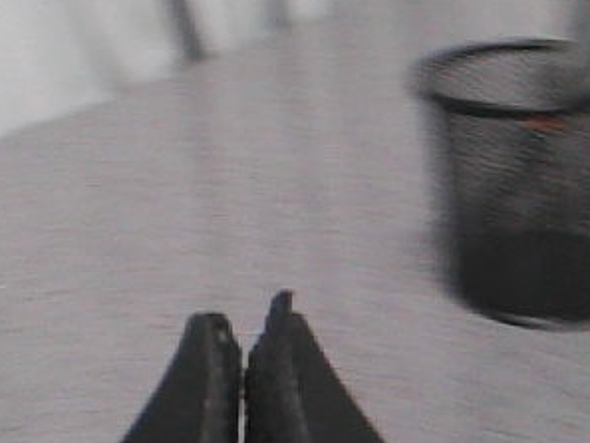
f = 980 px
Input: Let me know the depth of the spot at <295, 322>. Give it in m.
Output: The depth of the spot at <295, 322> is 0.109m.
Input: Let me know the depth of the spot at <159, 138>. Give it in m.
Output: The depth of the spot at <159, 138> is 0.649m.
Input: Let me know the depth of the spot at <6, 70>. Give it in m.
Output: The depth of the spot at <6, 70> is 0.676m.
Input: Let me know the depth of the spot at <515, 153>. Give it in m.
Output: The depth of the spot at <515, 153> is 0.382m.
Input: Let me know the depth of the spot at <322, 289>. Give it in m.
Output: The depth of the spot at <322, 289> is 0.459m.
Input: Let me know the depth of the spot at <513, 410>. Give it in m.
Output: The depth of the spot at <513, 410> is 0.371m.
